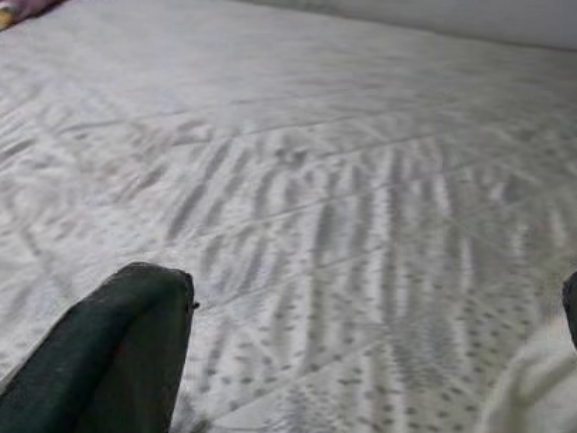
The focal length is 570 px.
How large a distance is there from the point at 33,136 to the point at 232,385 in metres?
0.46

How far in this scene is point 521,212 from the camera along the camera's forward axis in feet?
2.13

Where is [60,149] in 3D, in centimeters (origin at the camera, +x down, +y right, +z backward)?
(-7.6, -26.1, -69.3)

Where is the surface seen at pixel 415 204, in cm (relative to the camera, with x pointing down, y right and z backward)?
(-1.3, 14.4, -64.8)

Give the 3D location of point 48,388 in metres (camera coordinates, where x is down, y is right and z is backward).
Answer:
(0.019, -0.026, -0.064)

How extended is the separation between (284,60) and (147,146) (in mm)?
424

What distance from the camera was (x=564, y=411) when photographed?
30.6 centimetres

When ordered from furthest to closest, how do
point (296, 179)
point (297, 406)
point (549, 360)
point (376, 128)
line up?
point (376, 128) > point (296, 179) > point (297, 406) > point (549, 360)

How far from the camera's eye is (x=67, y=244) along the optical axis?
1.751ft

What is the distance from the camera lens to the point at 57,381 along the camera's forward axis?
6.5 centimetres

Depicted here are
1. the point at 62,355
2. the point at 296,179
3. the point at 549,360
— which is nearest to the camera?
the point at 62,355

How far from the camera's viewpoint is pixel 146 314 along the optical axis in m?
0.08

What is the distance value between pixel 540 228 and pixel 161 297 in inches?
24.33

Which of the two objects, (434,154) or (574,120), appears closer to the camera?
(434,154)

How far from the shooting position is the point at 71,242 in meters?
0.54

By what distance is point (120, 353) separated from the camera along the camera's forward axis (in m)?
0.07

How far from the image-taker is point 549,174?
748 millimetres

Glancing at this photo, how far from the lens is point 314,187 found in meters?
0.66

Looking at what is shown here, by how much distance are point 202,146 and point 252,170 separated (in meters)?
0.08

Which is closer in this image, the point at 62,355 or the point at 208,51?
the point at 62,355

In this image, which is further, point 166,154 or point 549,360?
point 166,154

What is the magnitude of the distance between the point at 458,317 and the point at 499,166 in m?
0.34

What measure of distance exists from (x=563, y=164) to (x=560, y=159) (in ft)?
0.07
